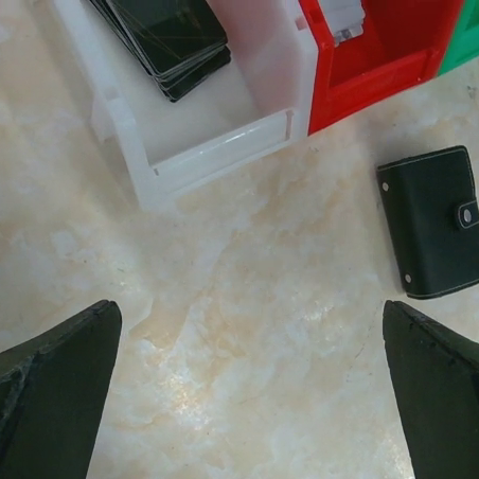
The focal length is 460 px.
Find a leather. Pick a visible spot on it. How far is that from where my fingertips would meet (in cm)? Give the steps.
Where the fingertips would meet: at (250, 314), depth: about 14.9 cm
Leather: at (428, 190), depth: about 33.3 cm
Ahead = object depth - fingertip depth = 33.3 - 14.9 = 18.4 cm
Right of the fingertips: about 13.0 cm
Down from the fingertips: about -6.6 cm
Straight-line distance = sqrt(ahead^2 + right^2 + down^2) = sqrt(18.4^2 + 13.0^2 + (-6.6)^2) = 23.5 cm
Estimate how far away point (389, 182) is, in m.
0.340
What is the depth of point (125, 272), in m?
0.293
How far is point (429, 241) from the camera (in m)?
0.334
